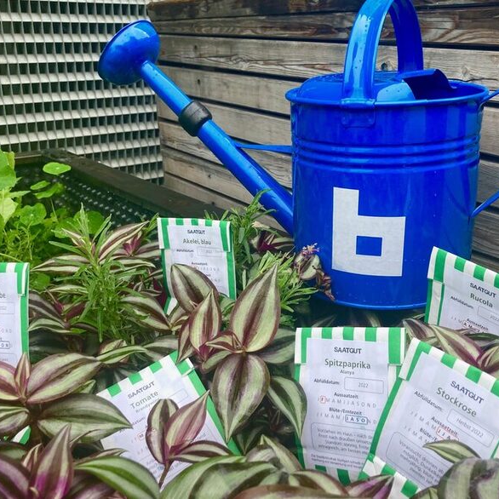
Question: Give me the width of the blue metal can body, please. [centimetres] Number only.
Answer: 21.6

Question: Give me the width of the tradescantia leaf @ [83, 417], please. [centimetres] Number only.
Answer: 3.4

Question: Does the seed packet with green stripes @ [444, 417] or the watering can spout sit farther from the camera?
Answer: watering can spout

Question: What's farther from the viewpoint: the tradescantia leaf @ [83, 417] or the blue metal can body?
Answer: blue metal can body

